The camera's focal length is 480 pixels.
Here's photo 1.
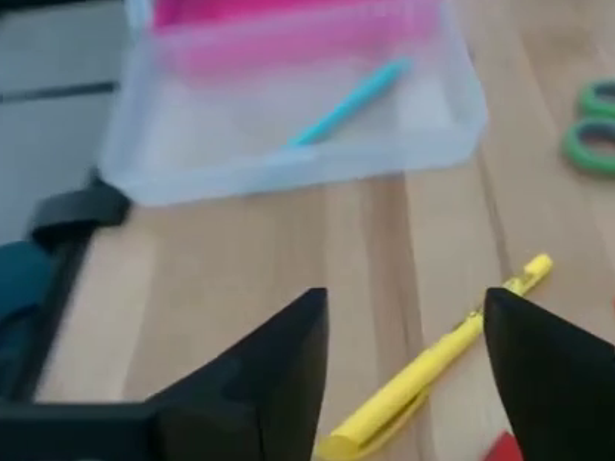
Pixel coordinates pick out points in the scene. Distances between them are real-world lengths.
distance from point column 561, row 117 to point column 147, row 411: 30.3 centimeters.
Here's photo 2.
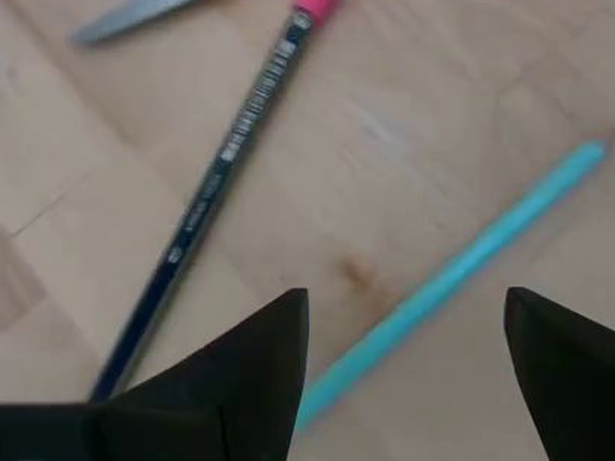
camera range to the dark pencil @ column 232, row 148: 14.8 centimeters.
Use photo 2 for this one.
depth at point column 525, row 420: 13.2 centimeters.
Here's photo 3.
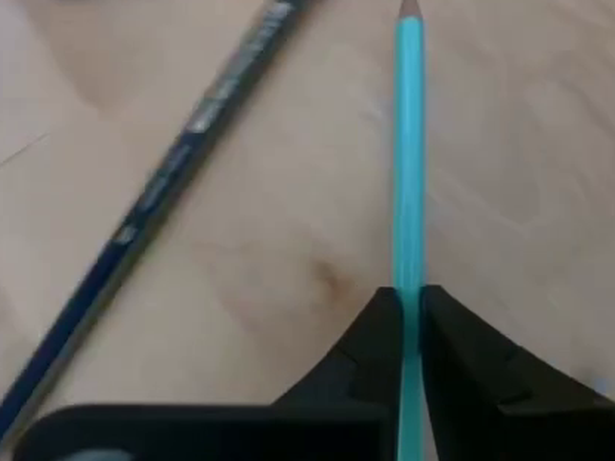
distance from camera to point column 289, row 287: 12.4 centimeters.
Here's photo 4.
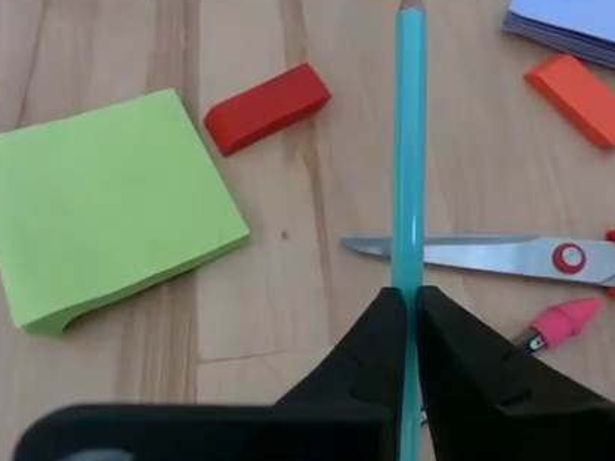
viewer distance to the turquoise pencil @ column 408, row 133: 10.6 centimeters.
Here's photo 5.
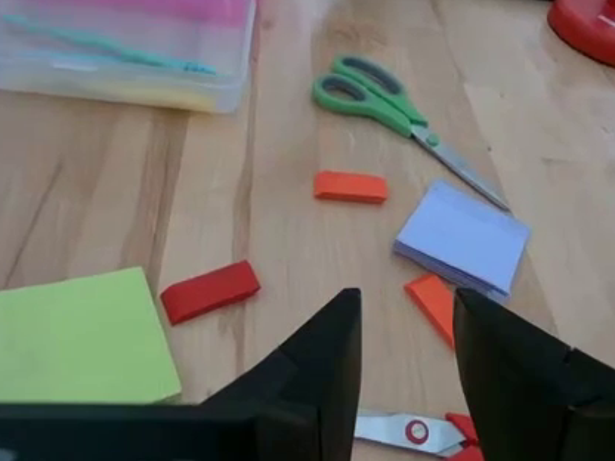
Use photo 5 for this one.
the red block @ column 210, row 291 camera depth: 26.3 centimeters.
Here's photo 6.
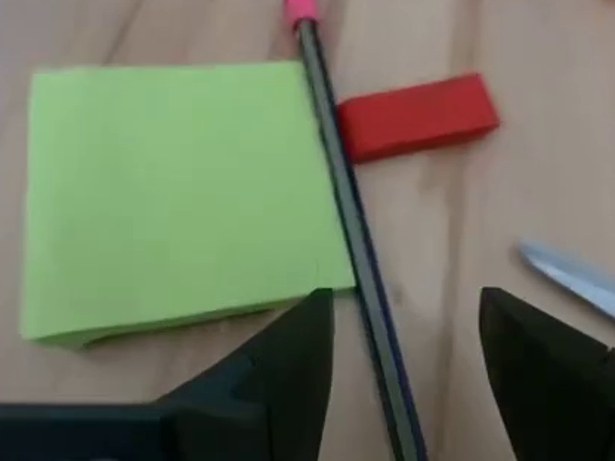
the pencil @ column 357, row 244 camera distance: 12.7 centimeters.
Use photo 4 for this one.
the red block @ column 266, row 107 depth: 19.4 centimeters.
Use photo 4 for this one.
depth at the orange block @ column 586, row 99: 18.5 centimeters.
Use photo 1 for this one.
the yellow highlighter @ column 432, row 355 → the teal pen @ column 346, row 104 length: 17.7 centimeters.
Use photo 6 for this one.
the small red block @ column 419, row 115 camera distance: 14.1 centimeters.
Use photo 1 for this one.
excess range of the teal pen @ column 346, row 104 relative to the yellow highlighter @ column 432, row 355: 11.0 centimeters.
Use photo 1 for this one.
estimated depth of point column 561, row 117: 27.6 centimeters.
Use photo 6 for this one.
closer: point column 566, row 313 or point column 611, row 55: Point column 566, row 313.
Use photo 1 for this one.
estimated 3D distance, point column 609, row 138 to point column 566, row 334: 23.3 centimeters.
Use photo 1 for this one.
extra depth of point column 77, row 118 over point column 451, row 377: 158.6 centimeters.
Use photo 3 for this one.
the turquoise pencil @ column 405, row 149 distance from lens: 11.4 centimeters.
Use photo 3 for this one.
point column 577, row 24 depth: 12.1 centimeters.
